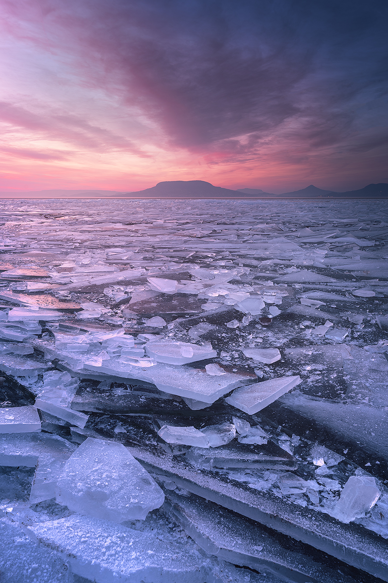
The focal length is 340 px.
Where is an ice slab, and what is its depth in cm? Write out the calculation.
Location: (176, 379)
Edge pixels: (84, 365), (250, 381)
Size in the image = √((250 - 84)² + (381 - 365)²) = 167 px
Real size ≈ 100.5 cm
Distance = focal length · real size / size in the image = 340 · 100.5 / 167 = 204.6 cm
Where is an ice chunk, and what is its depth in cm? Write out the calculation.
Location: (107, 483)
Edge pixels: (63, 469), (162, 501)
Size in the image = √((162 - 63)² + (501 - 469)²) = 104 px
Real size ≈ 43.9 cm
Distance = focal length · real size / size in the image = 340 · 43.9 / 104 = 143.5 cm
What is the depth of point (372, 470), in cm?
157.2
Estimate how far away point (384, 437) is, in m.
1.739
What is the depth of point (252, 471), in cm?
158.6
